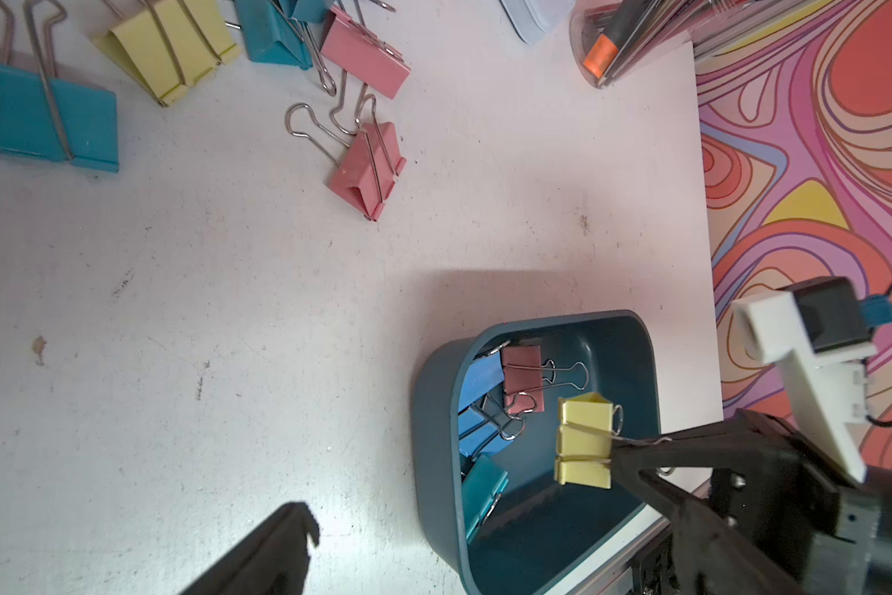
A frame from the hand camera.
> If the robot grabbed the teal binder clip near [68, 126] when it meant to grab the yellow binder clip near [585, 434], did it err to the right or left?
left
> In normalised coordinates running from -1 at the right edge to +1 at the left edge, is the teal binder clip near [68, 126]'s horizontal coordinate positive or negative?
positive
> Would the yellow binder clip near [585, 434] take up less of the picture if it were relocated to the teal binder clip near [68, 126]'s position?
no
